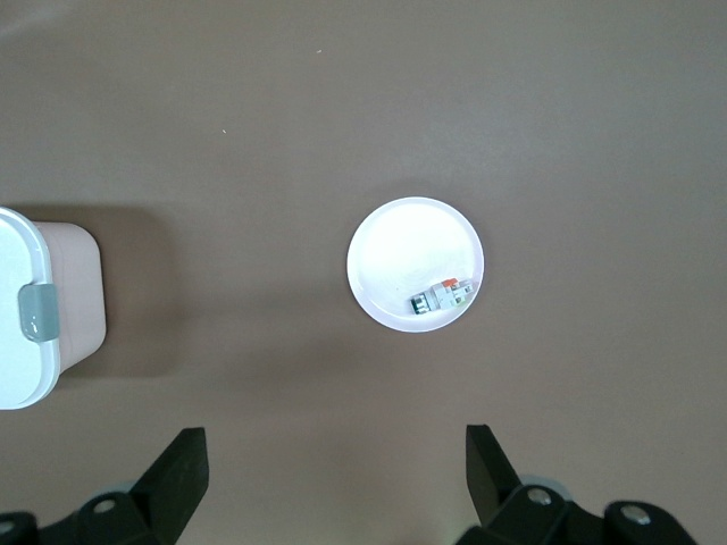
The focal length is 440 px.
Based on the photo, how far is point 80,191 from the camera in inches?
24.66

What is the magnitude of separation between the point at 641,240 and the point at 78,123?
794 mm

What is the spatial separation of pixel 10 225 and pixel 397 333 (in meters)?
0.48

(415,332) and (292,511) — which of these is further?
(292,511)

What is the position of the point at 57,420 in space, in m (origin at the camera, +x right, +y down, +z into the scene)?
(-0.482, 0.229, 0.679)

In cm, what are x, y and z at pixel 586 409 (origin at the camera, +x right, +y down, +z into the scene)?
(31.7, 19.4, 62.6)

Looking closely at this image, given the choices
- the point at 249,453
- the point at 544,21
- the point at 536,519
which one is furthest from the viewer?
the point at 249,453

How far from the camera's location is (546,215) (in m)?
0.59

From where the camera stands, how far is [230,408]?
658 millimetres

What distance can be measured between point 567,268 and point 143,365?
63.0 centimetres

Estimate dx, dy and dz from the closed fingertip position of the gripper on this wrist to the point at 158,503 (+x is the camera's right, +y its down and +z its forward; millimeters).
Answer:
(-44, 1, -49)

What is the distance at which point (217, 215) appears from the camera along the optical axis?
62.0cm

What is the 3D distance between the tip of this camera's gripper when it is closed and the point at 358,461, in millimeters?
541

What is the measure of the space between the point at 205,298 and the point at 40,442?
365 millimetres

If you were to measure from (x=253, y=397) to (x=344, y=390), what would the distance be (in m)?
0.14

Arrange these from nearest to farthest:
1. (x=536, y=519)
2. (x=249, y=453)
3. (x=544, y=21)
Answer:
(x=536, y=519) < (x=544, y=21) < (x=249, y=453)

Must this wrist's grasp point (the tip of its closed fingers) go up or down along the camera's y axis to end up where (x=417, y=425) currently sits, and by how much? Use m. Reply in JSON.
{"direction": "down", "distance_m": 0.162}

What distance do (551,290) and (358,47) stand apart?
41.9cm

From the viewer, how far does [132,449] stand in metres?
0.68

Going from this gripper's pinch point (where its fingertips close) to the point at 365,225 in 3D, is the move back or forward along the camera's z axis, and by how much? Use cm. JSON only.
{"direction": "forward", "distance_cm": 43.4}

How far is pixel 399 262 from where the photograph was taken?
60.9cm

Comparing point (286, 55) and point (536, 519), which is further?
point (286, 55)

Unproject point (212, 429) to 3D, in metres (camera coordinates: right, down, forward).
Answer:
(-0.232, 0.236, 0.665)

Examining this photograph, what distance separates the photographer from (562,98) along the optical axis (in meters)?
0.57

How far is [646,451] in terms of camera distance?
62.9cm

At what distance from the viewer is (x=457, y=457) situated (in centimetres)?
64.7

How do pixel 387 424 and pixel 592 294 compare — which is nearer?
pixel 592 294
